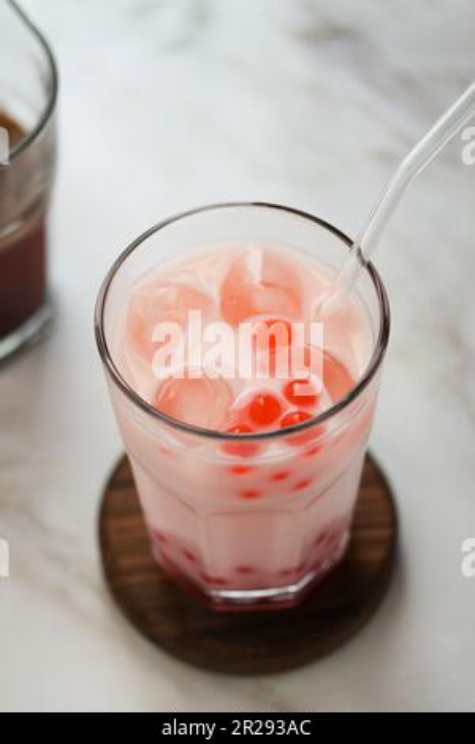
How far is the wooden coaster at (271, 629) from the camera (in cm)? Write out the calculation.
Edges: (99, 553), (398, 553)
True size ≈ 10.3 cm
Size in the image = 398 − 99 = 299 px
Focal length ≈ 1420 px
Distance = focal length × true size ÷ size in the image = 1420 × 10.3 ÷ 299 = 48.9 cm
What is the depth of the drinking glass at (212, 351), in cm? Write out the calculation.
Edges: (242, 203), (242, 608)
True size ≈ 12.8 cm
Size in the image = 608 − 203 = 405 px
Distance = focal length × true size ÷ size in the image = 1420 × 12.8 ÷ 405 = 44.9 cm
